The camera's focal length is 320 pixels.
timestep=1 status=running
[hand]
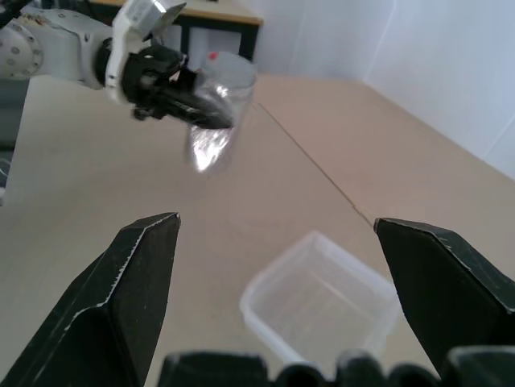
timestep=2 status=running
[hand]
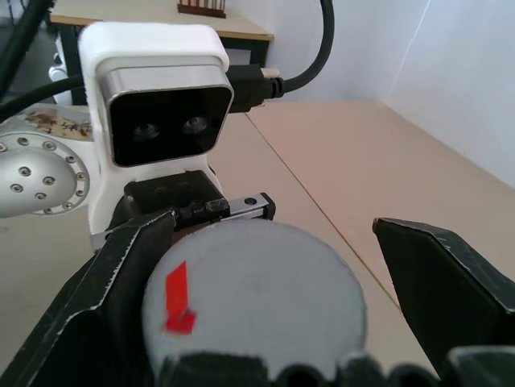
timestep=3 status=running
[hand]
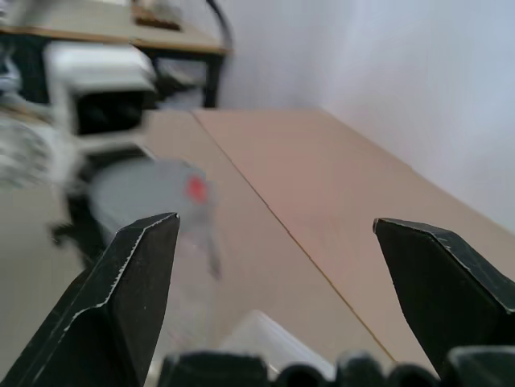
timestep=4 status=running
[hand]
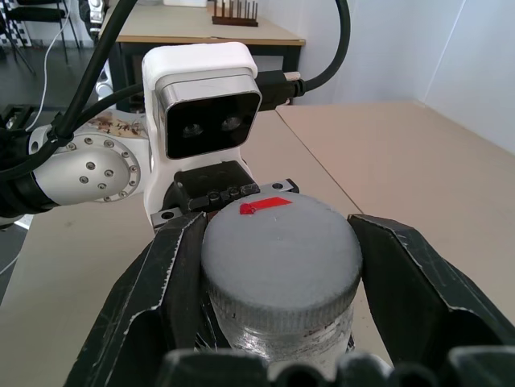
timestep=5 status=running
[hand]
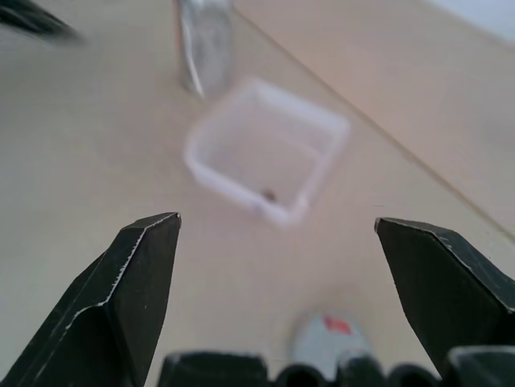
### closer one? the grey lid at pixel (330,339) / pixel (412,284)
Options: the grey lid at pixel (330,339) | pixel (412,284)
pixel (412,284)

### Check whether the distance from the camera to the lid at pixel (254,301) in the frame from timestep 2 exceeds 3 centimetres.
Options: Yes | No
Yes

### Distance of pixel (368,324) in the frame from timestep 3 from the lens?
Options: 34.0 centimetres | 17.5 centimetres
34.0 centimetres

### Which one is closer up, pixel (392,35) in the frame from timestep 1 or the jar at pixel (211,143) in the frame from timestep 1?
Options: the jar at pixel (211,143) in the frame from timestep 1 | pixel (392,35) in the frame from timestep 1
the jar at pixel (211,143) in the frame from timestep 1

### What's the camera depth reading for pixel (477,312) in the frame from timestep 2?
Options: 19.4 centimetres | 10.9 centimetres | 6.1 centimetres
6.1 centimetres

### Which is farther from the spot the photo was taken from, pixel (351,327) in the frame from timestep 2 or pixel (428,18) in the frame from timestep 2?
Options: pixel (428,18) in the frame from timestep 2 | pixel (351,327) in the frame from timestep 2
pixel (428,18) in the frame from timestep 2

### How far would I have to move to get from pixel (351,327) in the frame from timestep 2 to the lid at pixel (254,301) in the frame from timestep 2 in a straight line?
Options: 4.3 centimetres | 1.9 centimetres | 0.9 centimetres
1.9 centimetres

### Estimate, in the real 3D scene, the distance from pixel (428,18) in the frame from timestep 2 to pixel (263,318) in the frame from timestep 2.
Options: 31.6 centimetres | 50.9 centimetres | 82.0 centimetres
82.0 centimetres

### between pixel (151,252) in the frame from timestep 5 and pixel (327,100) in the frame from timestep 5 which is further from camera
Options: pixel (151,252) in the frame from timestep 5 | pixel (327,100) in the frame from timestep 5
pixel (327,100) in the frame from timestep 5

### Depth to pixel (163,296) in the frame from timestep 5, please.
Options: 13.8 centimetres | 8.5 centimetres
8.5 centimetres

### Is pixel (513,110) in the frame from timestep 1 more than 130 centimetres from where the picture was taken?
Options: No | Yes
No

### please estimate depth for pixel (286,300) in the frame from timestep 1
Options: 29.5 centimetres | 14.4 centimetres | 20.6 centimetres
29.5 centimetres

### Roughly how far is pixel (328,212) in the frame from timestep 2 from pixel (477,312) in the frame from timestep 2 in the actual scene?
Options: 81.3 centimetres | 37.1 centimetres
37.1 centimetres

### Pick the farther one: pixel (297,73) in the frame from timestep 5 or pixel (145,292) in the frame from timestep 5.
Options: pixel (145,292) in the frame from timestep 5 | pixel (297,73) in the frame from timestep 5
pixel (297,73) in the frame from timestep 5

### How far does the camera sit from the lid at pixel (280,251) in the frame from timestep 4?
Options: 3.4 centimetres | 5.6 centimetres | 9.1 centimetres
9.1 centimetres

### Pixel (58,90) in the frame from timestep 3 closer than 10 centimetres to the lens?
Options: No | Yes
No

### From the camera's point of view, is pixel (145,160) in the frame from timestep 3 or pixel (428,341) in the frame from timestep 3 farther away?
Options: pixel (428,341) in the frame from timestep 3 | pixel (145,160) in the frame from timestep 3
pixel (145,160) in the frame from timestep 3

